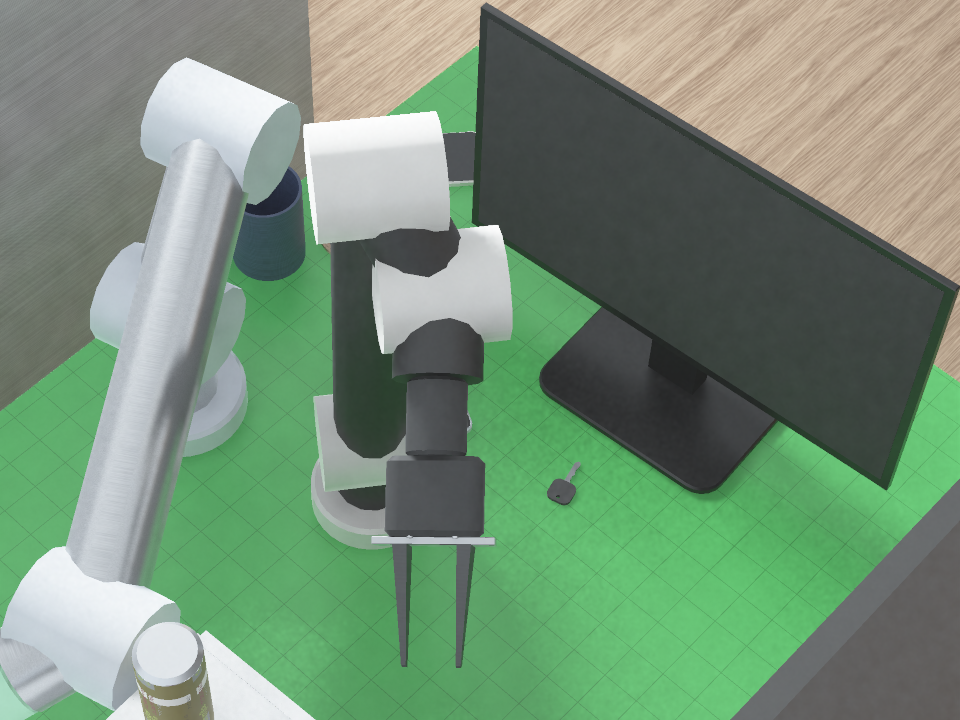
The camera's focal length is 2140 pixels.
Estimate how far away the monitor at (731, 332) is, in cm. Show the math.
Physical size ≈ 50.5 cm
Endpoints: (473, 178), (907, 437)
Size in the image = √((907 − 473)² + (437 − 178)²) = 505 px
Depth = focal length × physical size ÷ size in the image = 2140 × 50.5 ÷ 505 = 214.0 cm
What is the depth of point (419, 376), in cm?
160.8
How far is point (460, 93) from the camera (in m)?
2.39
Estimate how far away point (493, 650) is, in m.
1.99
